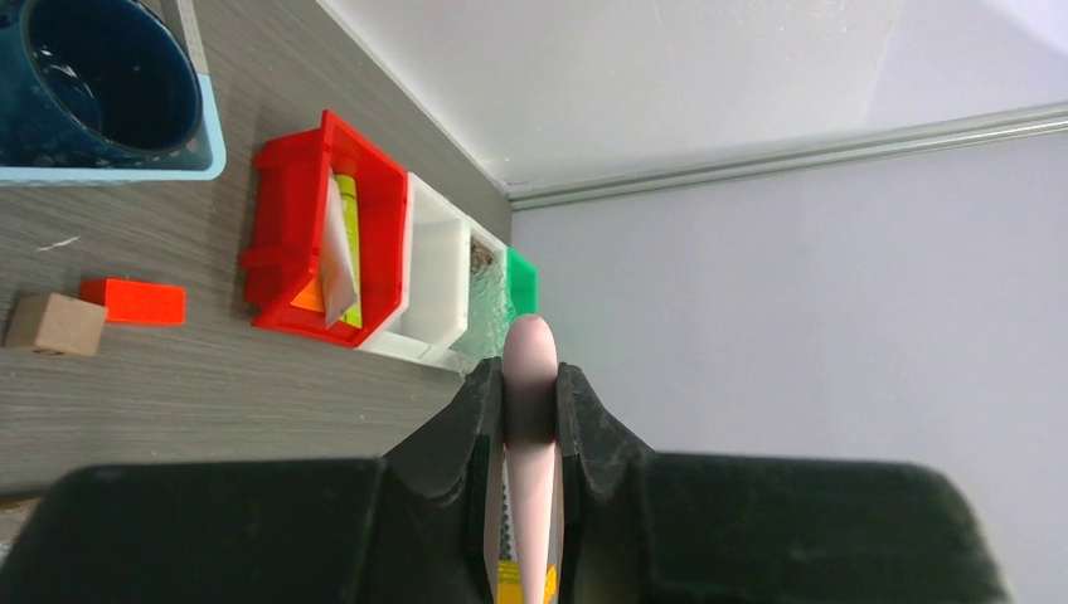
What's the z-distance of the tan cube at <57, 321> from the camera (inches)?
Its depth is about 11.6 inches.

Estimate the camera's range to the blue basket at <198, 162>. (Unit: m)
It's 0.335 meters away.

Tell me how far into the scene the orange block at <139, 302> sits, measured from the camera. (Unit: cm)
34.1 centimeters from the camera.

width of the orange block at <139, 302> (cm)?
Roughly 2.5 centimeters.

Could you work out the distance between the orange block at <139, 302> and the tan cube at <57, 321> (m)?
I get 0.048 meters.

